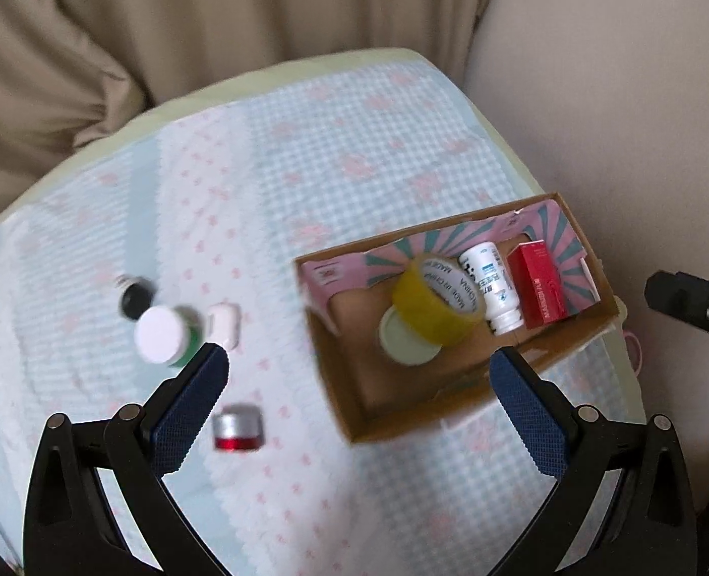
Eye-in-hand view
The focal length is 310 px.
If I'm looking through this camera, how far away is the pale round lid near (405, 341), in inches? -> 11.7 in
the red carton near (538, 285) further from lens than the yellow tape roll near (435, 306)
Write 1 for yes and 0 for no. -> 1
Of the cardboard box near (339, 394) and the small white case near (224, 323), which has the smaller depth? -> The cardboard box
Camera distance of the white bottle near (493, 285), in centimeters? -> 31.0 cm
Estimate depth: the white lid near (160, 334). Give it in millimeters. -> 299 mm
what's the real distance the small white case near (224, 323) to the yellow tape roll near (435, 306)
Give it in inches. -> 9.2 in
